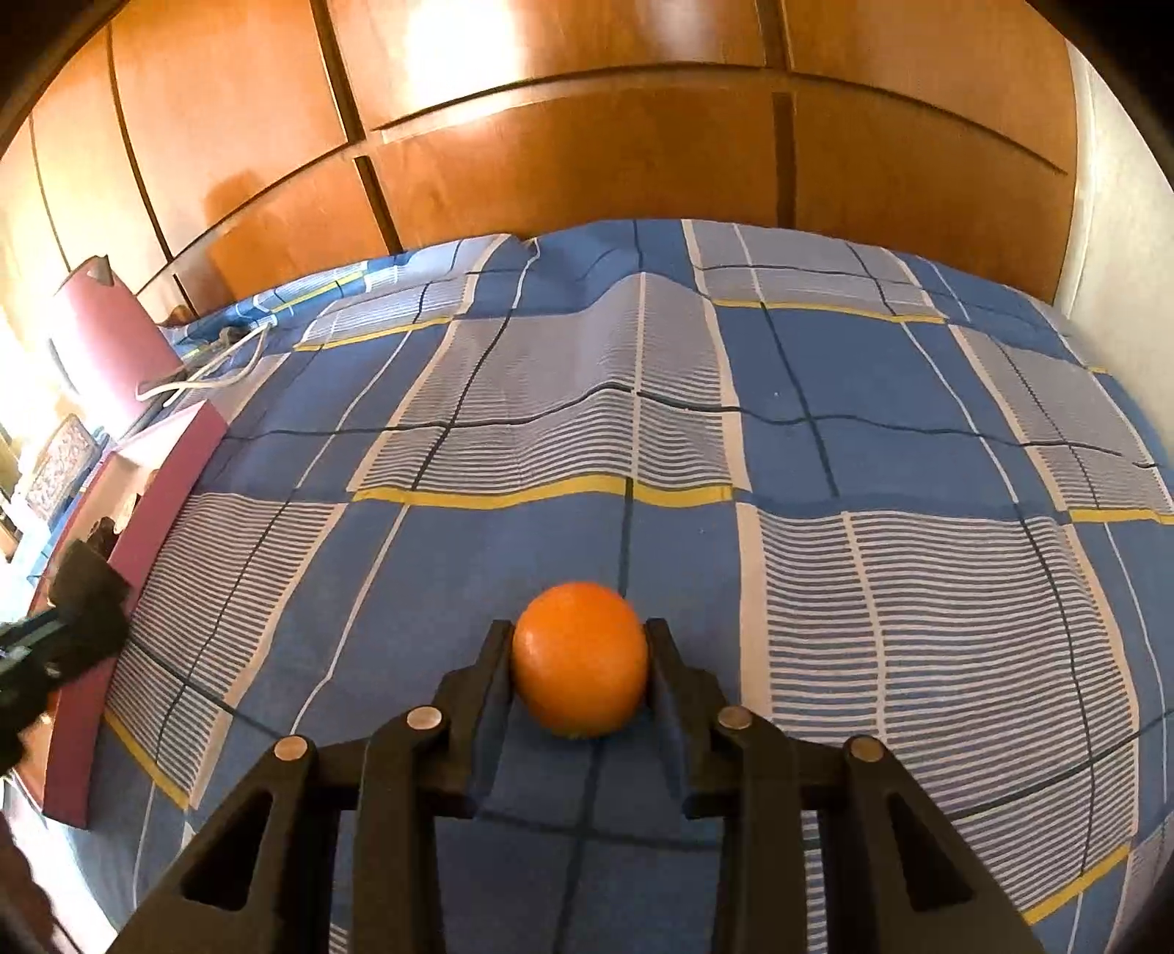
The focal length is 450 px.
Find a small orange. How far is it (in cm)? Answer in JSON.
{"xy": [580, 650], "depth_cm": 9.6}
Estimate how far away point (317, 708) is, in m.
0.119
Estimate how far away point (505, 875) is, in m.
0.083
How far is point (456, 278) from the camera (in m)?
0.302
